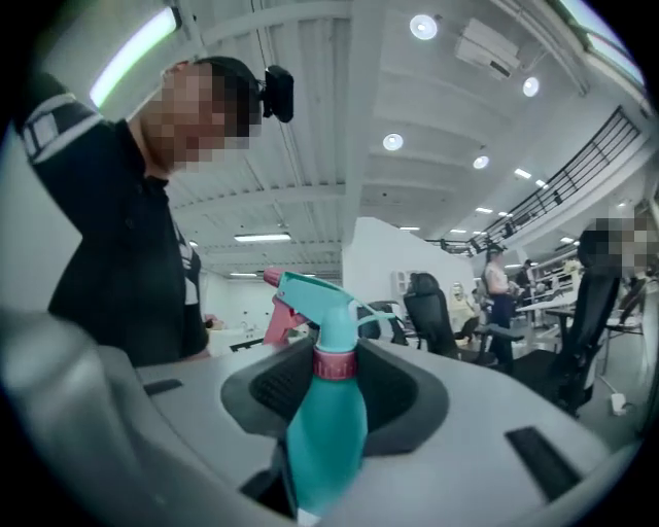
The pink collar near x=335, y=363 is less than 0.04 m from camera, true? Answer: no
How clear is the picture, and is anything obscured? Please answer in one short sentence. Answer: The room is brightly lit, but the wide-angle view is distorted with dark corners and the nearest person's face is pixelated.
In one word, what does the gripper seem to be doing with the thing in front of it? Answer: Grasping
Which is at less depth: the surface at x=344, y=320 or the surface at x=456, y=355? Reply in plain English. Answer: The nearer one is the surface at x=344, y=320.
Is the surface at x=407, y=299 at less than 0.5 m from the camera? Answer: no
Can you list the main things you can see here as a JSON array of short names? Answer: ["spray bottle", "gripper", "person in dark jacket", "office chairs", "ceiling lights", "railing", "people in the background"]
How far is the surface at x=344, y=320 away from the pink collar near x=335, y=363? Reply in plain English. Answer: About 0.029 m apart.
